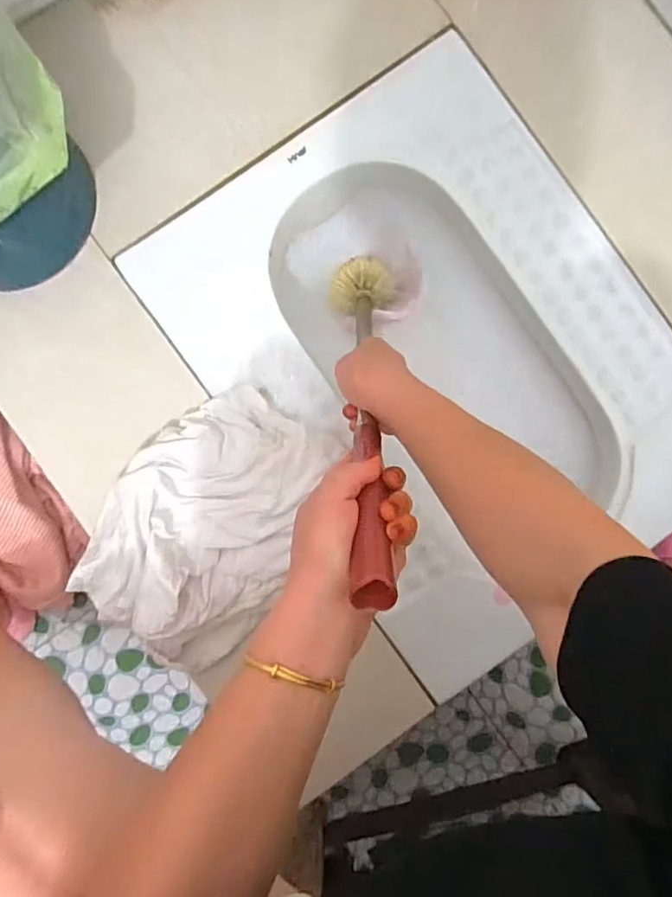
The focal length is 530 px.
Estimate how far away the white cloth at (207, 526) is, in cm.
51.5
